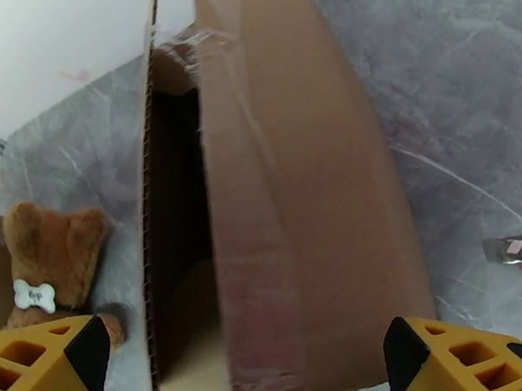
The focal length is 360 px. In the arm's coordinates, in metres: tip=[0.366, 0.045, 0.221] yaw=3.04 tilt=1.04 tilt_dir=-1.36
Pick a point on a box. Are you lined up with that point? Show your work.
Box: at (283, 257)
Spot straight below the gripper: (263, 338)
Offset right in the picture: about 0.004 m
Offset up in the picture: about 0.026 m
Picture right, in the arm's axes = (cos(yaw), sin(yaw)) = (cos(3.04), sin(3.04)) = (-0.995, 0.101)
Picture up, in the arm's axes = (-sin(yaw), cos(yaw)) = (-0.101, -0.995)
Move = offset right * picture right + offset up * picture up = 0.004 * (-0.995, 0.101) + 0.026 * (-0.101, -0.995) = (-0.007, -0.025) m
Target = tip + move = (0.366, 0.045) + (-0.007, -0.025) = (0.359, 0.020) m
Distance to move = sqrt((-0.007)^2 + (-0.025)^2) = 0.026 m
Lined up (within 0.02 m)? 0.026 >= 0.02, so no
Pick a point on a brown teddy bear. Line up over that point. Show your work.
Brown teddy bear: at (53, 246)
Spot straight below the gripper: (263, 338)
Offset right in the picture: about -0.334 m
Offset up in the picture: about 0.087 m
Picture right, in the arm's axes = (cos(yaw), sin(yaw)) = (cos(3.04), sin(3.04)) = (-0.995, 0.101)
Picture up, in the arm's axes = (-sin(yaw), cos(yaw)) = (-0.101, -0.995)
Move = offset right * picture right + offset up * picture up = -0.334 * (-0.995, 0.101) + 0.087 * (-0.101, -0.995) = (0.324, -0.120) m
Target = tip + move = (0.366, 0.045) + (0.324, -0.120) = (0.690, -0.075) m
Distance to move = sqrt(0.324^2 + (-0.120)^2) = 0.346 m
Lined up before the move (within 0.02 m)? 0.346 >= 0.02, so no
